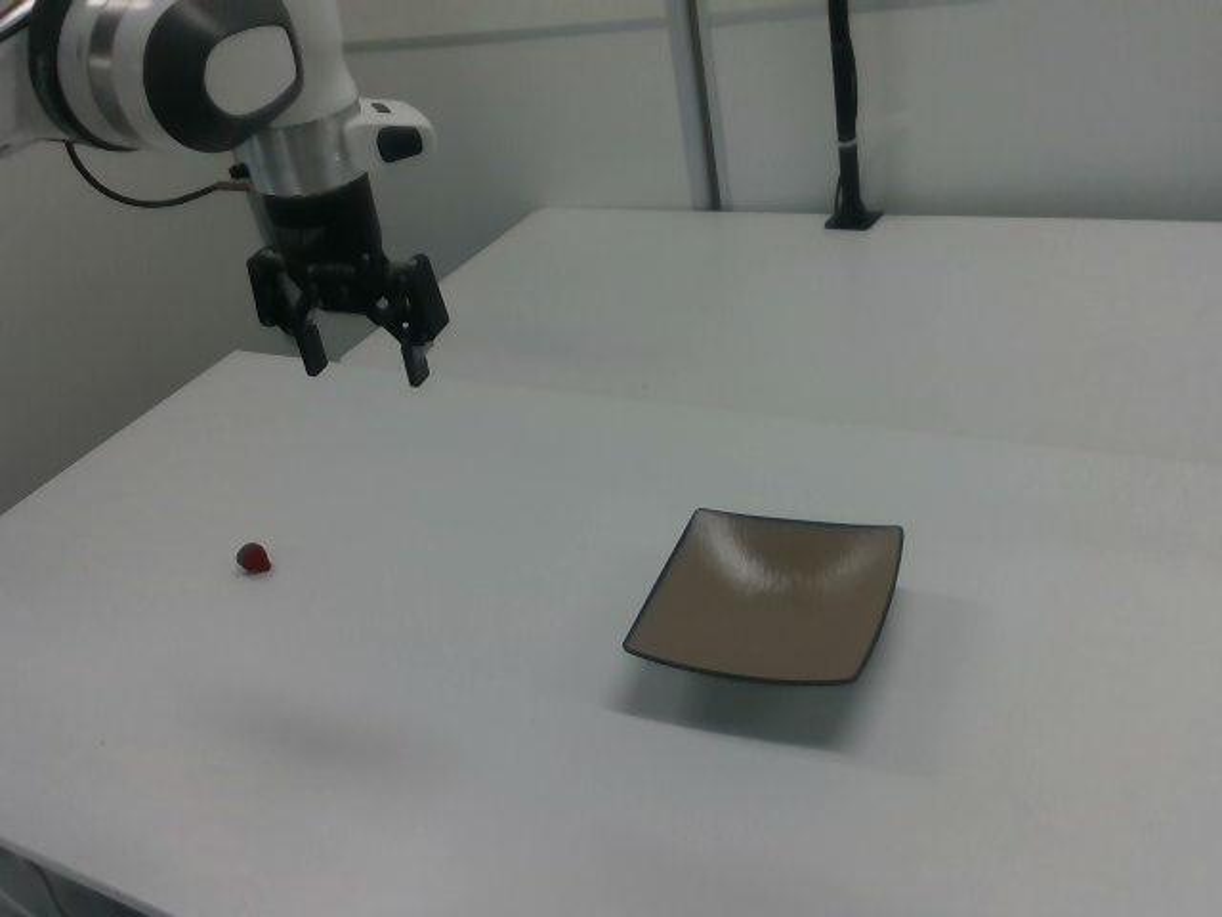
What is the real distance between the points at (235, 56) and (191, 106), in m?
0.039
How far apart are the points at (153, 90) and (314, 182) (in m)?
0.142
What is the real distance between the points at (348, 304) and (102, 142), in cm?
20.8
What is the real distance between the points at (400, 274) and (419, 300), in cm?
2.4
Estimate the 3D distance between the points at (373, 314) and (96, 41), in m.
0.263
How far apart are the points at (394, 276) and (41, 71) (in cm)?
25.8
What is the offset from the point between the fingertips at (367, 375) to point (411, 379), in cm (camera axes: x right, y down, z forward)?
4.0, 0.5, -2.7
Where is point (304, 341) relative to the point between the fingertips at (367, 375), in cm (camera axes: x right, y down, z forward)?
-4.7, -2.6, -1.2
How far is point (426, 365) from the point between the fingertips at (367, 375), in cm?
5.6
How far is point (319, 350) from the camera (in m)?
0.928
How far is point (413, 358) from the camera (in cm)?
88.4
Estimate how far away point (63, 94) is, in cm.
68.6
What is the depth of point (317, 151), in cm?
77.1
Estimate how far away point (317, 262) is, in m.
0.820
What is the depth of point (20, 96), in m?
0.695
